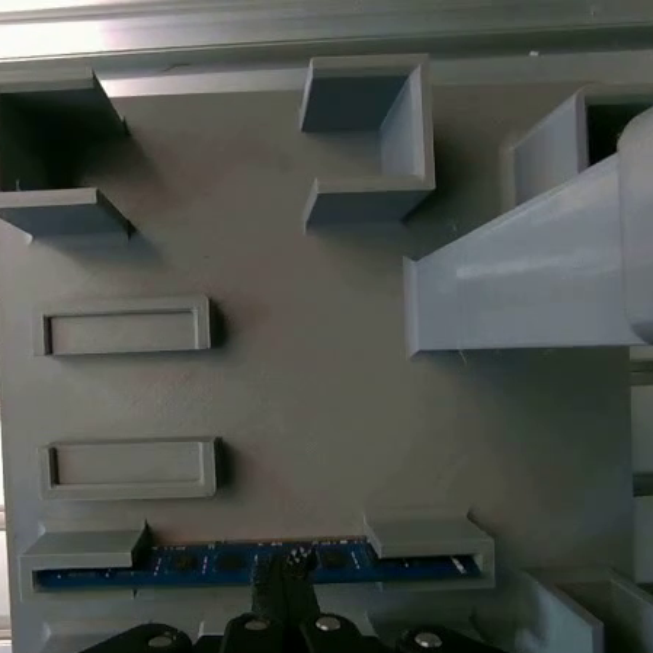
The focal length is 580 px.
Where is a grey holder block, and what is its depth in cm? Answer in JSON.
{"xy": [175, 469], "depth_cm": 18.8}
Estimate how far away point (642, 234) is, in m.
0.068
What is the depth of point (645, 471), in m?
0.203
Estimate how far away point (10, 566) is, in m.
0.200
